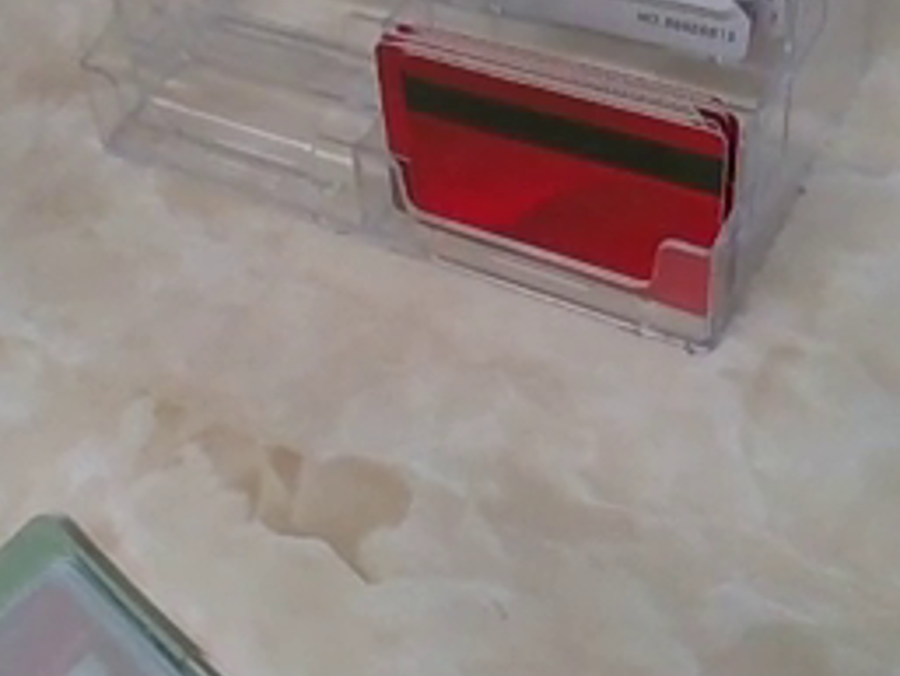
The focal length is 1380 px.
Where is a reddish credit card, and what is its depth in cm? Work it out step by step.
Pixel: (509, 155)
Endpoints: (388, 121), (725, 215)
Apparent size = sqrt((725 - 388)^2 + (215 - 121)^2) = 350 px
Actual size ≈ 8.8 cm
Depth = focal length * actual size / apparent size = 1380 * 8.8 / 350 = 34.7 cm
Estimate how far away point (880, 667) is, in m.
0.272
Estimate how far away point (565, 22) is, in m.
0.343
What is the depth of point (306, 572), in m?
0.314
